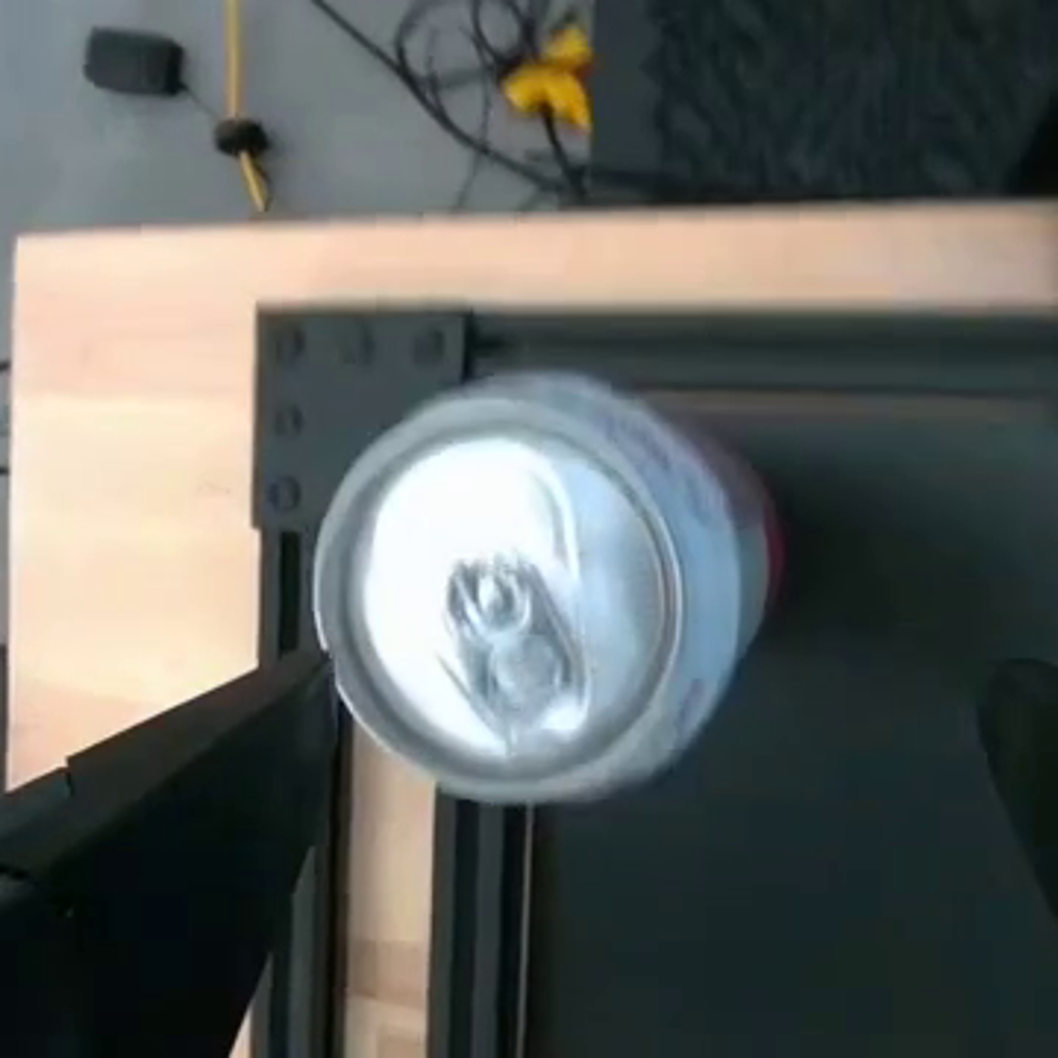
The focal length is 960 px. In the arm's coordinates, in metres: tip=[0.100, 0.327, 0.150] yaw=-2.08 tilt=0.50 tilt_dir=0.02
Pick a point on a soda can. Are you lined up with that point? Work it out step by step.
Soda can: at (548, 548)
Spot straight below the gripper: (689, 690)
Gap right in the image ≈ -0.018 m
Gap up in the image ≈ 0.020 m
Image right, in the arm's axes = (cos(yaw), sin(yaw)) = (cos(-2.08), sin(-2.08)) = (-0.487, -0.873)
Image up, in the arm's axes = (-sin(yaw), cos(yaw)) = (0.873, -0.487)
Move = gap right · image right + gap up · image up = -0.018 · (-0.487, -0.873) + 0.020 · (0.873, -0.487) = (0.026, 0.006) m
Goal = tip + move = (0.100, 0.327) + (0.026, 0.006) = (0.126, 0.333) m
Distance to move = √(0.026² + 0.006²) = 0.027 m
Lined up (within 0.02 m)? 0.027 ≥ 0.02, so no
